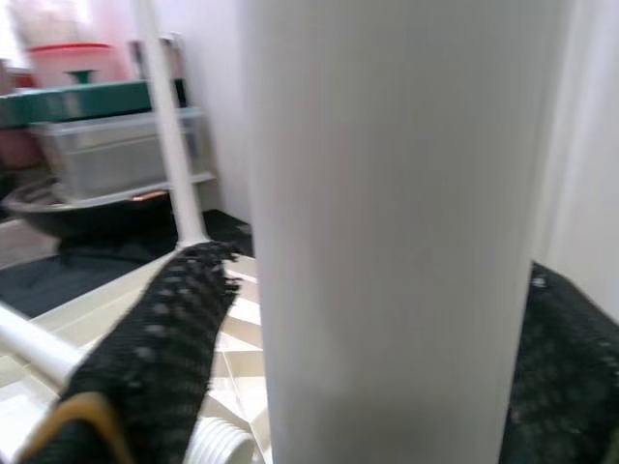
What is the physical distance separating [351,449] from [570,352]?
0.124 ft

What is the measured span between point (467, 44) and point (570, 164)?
0.350m

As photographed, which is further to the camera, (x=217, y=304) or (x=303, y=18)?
(x=217, y=304)

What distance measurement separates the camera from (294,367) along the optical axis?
0.204 feet

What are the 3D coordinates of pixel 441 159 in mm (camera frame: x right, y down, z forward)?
(15, -9, 48)

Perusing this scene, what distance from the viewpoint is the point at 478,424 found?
0.203 ft

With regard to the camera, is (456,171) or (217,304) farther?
(217,304)

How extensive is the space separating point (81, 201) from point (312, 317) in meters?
0.740

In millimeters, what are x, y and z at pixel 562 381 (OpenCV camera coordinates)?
(39, 24, 62)

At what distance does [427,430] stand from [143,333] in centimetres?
4.7

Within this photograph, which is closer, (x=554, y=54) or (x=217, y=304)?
(x=554, y=54)

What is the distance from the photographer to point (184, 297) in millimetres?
71

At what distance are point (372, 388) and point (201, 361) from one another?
3.2 cm

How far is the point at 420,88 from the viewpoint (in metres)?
0.046

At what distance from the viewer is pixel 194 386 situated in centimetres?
6.8

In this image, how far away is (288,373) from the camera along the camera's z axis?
0.209 feet

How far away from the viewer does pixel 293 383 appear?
0.063 m

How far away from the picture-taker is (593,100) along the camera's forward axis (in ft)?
1.002

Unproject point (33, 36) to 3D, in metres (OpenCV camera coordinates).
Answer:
(-0.649, -0.444, 0.877)

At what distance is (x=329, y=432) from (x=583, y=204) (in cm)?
37.0

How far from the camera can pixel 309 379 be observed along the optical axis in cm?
6.1
